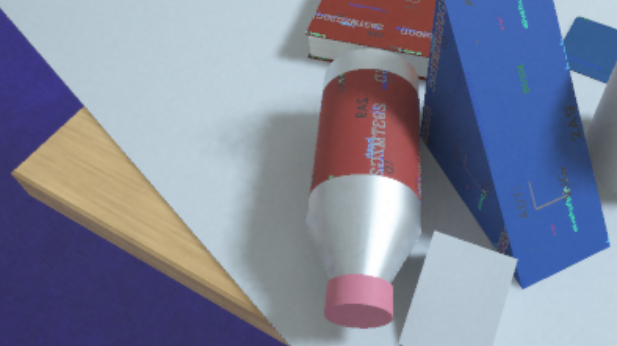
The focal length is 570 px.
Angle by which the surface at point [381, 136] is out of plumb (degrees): 75
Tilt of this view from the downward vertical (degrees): 34
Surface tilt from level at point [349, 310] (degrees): 89
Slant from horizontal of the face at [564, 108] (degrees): 48
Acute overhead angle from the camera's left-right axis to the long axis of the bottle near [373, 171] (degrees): 84
